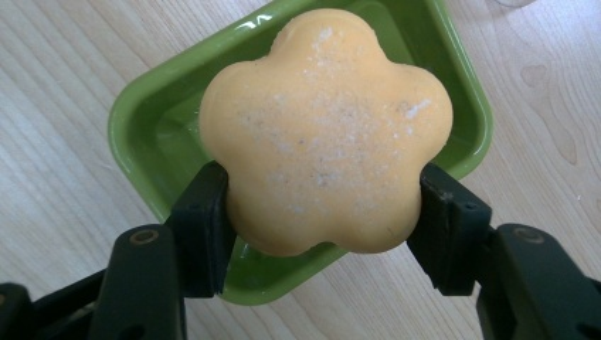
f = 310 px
Behind the orange flower-shaped soap near 326,131, at a greater camera distance, sits the green soap dish near 149,133, by 4.8cm.
The green soap dish near 149,133 and the spot at 472,159 sit about 12.0cm from each other.
The spot at 224,78 sits 6.6cm from the camera.
The distance from the camera to the spot at 474,248 is 6.8cm.
Between the spot at 75,54 and the spot at 501,190, the lens is nearest to the spot at 75,54.
Between the spot at 177,115 and the spot at 519,155, the one more in the foreground is the spot at 177,115.
